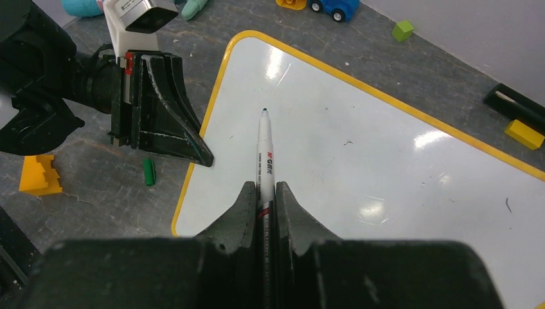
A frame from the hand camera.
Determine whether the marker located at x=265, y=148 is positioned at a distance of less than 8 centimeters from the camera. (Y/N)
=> N.
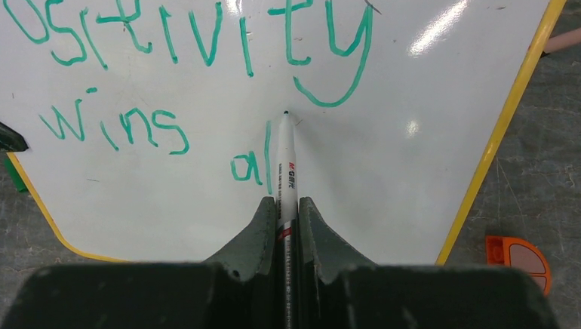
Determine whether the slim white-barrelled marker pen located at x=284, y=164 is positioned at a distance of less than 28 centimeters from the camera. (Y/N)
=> Y.
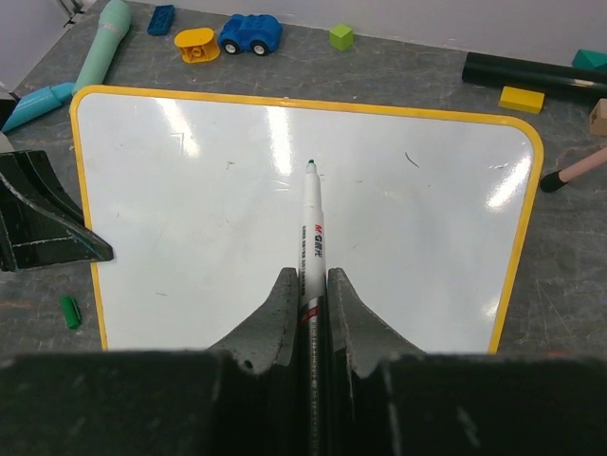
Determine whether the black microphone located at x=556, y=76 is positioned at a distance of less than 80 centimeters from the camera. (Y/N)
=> Y.
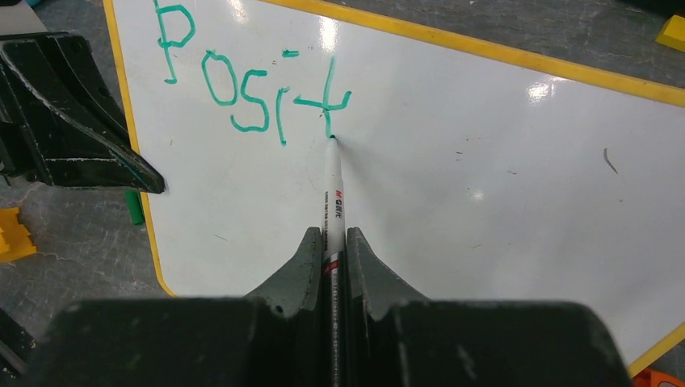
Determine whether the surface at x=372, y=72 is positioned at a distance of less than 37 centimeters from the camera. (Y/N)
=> Y.
